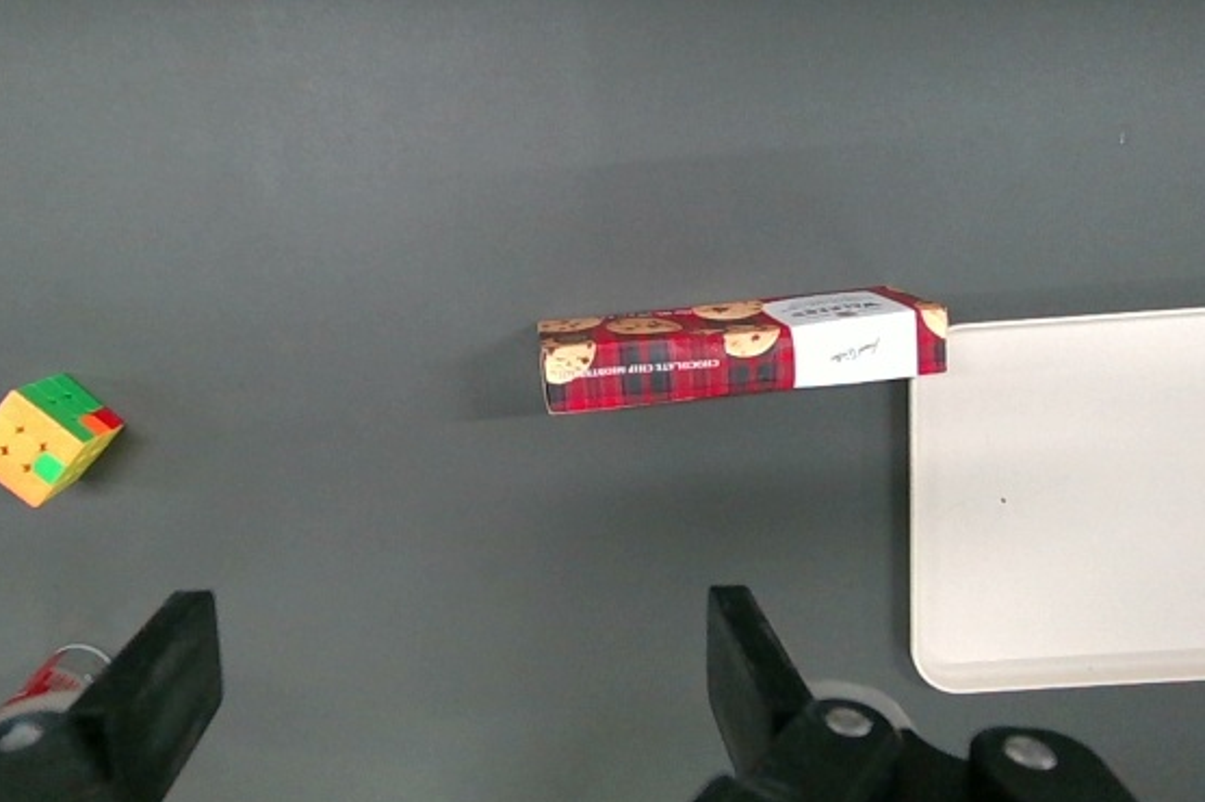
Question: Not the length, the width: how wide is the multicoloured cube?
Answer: 6.7 cm

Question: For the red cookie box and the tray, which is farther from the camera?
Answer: the tray

